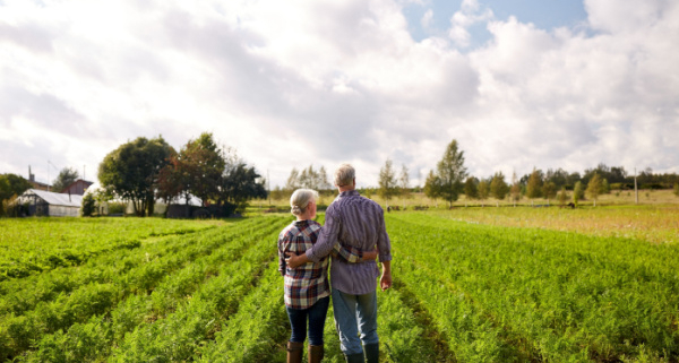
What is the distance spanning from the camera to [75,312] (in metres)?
5.42

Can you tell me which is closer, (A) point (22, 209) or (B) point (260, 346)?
(B) point (260, 346)

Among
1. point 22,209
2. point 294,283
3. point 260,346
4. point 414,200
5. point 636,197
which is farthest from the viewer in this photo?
point 414,200

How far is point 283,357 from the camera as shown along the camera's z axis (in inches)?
171

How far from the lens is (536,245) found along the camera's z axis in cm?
1192

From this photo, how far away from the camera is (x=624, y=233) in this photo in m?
16.2

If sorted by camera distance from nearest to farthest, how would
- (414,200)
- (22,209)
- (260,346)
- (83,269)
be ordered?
(260,346), (83,269), (22,209), (414,200)

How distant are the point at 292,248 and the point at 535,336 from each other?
11.8 feet

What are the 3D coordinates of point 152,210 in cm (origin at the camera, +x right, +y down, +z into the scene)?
(-2413, 379, 4303)

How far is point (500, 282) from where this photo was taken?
698 centimetres

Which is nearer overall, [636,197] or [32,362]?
[32,362]

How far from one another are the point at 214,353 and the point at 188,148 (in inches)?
1650

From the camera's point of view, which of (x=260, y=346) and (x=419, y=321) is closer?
(x=260, y=346)

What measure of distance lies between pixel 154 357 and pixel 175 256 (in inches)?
292

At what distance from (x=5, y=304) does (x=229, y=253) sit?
6.09 metres

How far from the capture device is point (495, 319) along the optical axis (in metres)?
5.46

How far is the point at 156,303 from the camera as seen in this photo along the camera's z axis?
19.5 ft

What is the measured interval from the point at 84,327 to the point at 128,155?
43.6 metres

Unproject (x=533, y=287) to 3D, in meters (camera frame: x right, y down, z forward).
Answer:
(3.68, 2.02, 6.34)

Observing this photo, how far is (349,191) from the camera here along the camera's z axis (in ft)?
10.8

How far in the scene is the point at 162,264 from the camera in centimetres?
919

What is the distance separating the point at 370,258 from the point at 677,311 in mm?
5600

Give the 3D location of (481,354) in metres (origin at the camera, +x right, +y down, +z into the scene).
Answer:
(1.61, 1.96, 3.78)
